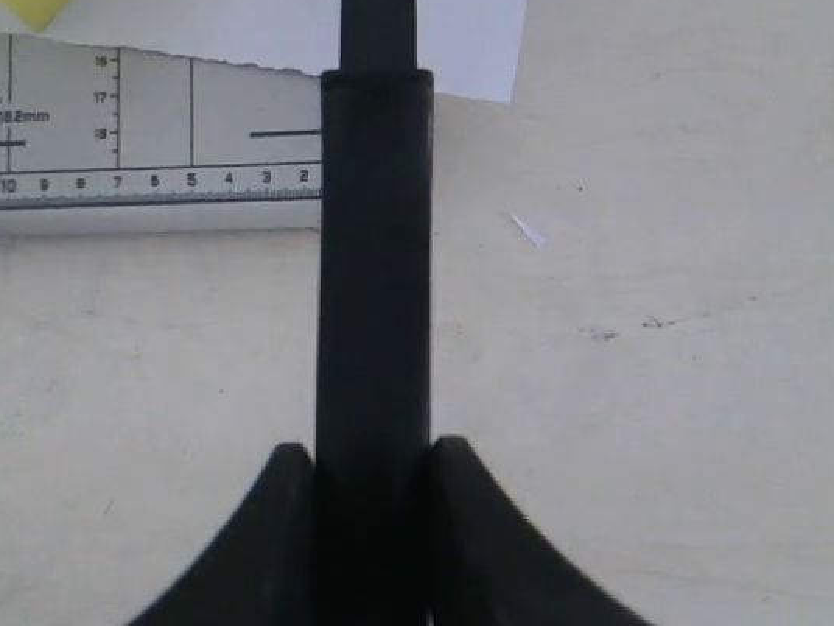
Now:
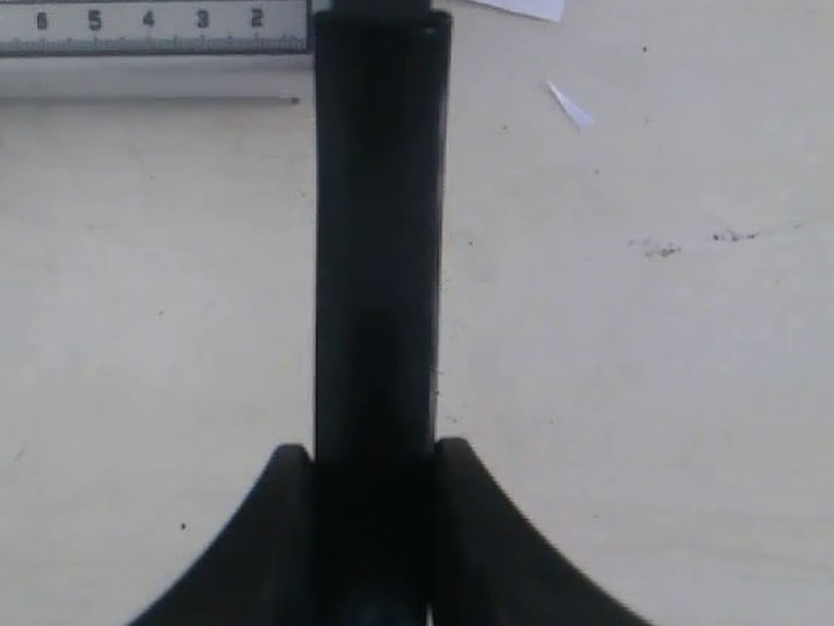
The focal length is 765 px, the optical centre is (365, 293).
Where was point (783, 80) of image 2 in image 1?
[683, 209]
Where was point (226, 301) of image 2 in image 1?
[272, 381]
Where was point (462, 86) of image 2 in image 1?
[449, 217]
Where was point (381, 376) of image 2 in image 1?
moved
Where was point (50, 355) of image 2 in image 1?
[134, 428]
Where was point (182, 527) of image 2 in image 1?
hidden
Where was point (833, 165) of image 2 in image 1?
[726, 270]
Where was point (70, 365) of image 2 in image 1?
[150, 435]
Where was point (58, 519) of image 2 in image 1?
[135, 563]
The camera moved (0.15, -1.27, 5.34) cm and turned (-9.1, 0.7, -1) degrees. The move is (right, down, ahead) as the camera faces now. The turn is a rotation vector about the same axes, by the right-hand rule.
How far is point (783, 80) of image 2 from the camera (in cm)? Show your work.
In image 1: (683, 209)
Lens distortion: small
Without the rotation = (683, 209) rotated by (9.1, -0.7, 1) degrees = (684, 89)
Disparity in x = 684 - 783 = -99 px
Pixels from centre = 684 - 365 = 319 px
Depth = (focal length · move right - pixels from centre · move ahead) / disparity = (765 · 0.15 - 319 · 5.34) / (-99) = (114.75 - 1703.46) / (-99) = -1588.71 / (-99) = 16.0 cm
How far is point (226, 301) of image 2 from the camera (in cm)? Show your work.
In image 1: (272, 381)
Lens distortion: small
Without the rotation = (272, 381) rotated by (9.1, -0.7, 1) degrees = (263, 257)
Disparity in y = 257 - 301 = -44 px
Pixels from centre = 257 - 293 = -36 px
Depth = (focal length · move down - pixels from centre · move ahead) / disparity = (765 · (-1.27) - (-36) · 5.34) / (-44) = (-971.55 - (-192.24)) / (-44) = -779.31 / (-44) = 17.7 cm
